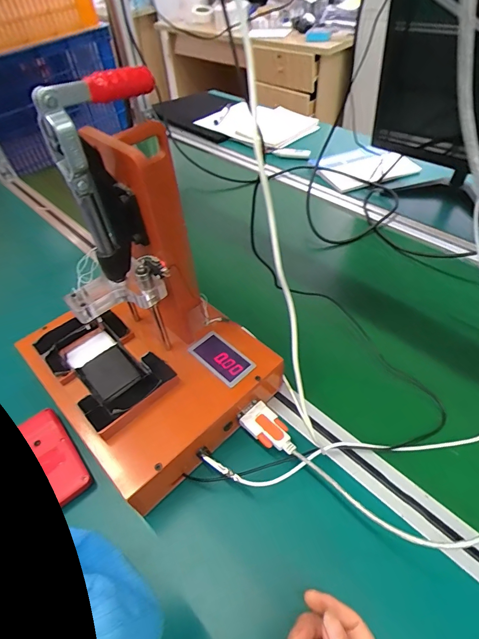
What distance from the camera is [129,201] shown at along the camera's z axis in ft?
1.080

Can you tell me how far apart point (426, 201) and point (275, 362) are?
62.2 cm

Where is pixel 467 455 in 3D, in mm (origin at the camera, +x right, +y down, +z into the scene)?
(261, 155, 421)

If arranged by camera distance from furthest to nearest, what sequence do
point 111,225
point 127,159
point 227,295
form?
point 227,295
point 111,225
point 127,159

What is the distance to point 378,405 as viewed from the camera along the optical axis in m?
0.471

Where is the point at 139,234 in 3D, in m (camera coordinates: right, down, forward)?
(-0.096, -0.082, 0.353)

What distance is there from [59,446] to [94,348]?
0.450 ft

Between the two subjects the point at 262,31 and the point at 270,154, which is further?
the point at 262,31

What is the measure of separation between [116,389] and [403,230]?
613 mm

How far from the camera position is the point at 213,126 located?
1.177 m

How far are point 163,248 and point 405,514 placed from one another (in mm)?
383

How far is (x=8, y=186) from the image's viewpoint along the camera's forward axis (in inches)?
39.24

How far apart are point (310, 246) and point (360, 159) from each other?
1.145ft

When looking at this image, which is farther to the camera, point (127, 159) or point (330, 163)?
point (330, 163)

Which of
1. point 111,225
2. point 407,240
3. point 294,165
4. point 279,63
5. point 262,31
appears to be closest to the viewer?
point 111,225

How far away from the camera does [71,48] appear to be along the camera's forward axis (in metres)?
1.645

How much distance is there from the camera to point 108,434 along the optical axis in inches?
15.03

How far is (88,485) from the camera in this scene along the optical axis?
412 millimetres

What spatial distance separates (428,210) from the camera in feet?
2.723

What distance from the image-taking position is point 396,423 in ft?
1.504

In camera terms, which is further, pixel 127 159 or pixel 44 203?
pixel 44 203

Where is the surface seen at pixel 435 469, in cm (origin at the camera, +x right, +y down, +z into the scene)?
(22.4, 17.1, 42.1)

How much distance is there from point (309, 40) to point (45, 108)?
2.170m
